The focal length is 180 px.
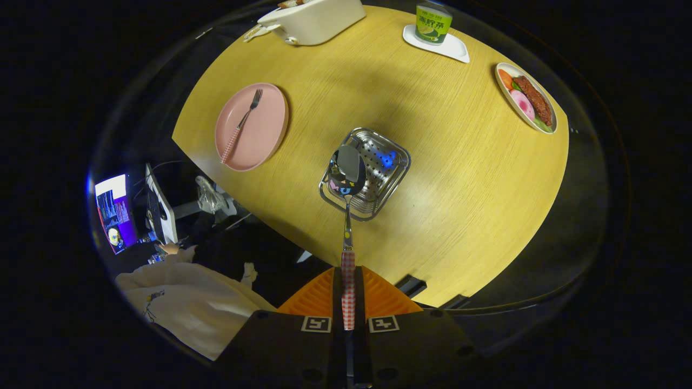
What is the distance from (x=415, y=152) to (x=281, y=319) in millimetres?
289

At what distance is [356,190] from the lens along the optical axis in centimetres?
17.7

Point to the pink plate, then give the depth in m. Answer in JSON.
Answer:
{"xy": [252, 126], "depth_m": 0.300}

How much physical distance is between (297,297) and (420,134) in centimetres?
29.3

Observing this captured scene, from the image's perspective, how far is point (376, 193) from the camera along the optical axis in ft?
0.892

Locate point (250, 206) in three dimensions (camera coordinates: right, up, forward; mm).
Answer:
(-225, -11, 355)

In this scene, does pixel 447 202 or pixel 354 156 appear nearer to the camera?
pixel 354 156

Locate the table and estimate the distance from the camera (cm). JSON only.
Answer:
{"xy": [443, 178], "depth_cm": 26.3}

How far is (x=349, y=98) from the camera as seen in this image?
26.2 centimetres

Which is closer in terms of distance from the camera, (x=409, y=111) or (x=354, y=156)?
(x=354, y=156)

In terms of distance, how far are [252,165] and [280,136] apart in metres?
0.093

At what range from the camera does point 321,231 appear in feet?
1.113

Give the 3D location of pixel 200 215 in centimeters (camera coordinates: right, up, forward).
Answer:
(-95.6, -10.4, 82.8)

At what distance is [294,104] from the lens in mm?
280

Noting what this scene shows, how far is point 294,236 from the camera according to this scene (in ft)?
1.159

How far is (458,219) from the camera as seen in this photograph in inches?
10.80

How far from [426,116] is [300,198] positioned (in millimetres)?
283

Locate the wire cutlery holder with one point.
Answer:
[365,173]

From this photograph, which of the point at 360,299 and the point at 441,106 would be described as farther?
the point at 441,106

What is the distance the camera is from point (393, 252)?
315mm
